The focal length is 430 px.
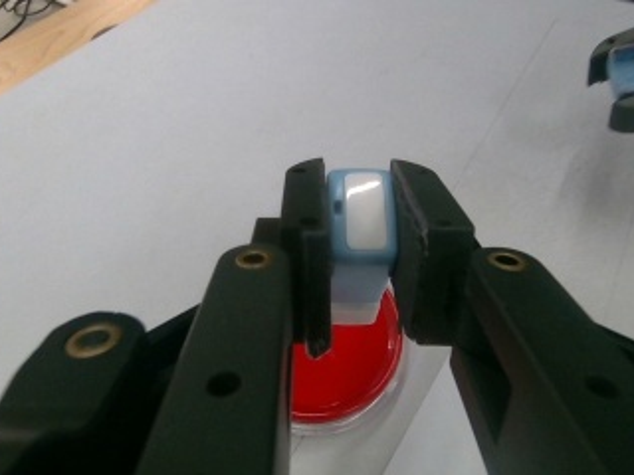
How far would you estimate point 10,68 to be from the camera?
13.23 inches

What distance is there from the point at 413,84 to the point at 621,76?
132mm

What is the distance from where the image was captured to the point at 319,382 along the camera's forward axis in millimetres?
172

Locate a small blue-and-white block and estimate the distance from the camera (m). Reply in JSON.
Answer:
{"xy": [363, 212], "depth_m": 0.102}

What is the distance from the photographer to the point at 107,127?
0.276 meters

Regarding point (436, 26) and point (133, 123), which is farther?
point (436, 26)

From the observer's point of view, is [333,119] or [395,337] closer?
[395,337]

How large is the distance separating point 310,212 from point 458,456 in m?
0.133

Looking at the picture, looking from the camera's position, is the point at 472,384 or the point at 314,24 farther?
the point at 314,24

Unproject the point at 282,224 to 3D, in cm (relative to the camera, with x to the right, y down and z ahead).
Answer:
(-0.7, -0.3, 8.7)

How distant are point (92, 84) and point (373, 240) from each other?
0.930 ft

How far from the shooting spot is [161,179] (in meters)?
0.252

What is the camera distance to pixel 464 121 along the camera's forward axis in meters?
0.277

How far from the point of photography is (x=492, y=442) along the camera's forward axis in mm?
69

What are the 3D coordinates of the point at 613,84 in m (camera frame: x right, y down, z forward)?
(0.139, -0.072, 0.196)

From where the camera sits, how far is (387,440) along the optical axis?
0.171 meters

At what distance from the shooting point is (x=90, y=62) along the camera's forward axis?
0.314 meters

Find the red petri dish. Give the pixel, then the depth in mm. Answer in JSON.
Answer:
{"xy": [349, 365], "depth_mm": 176}

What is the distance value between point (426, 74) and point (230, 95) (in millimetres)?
140
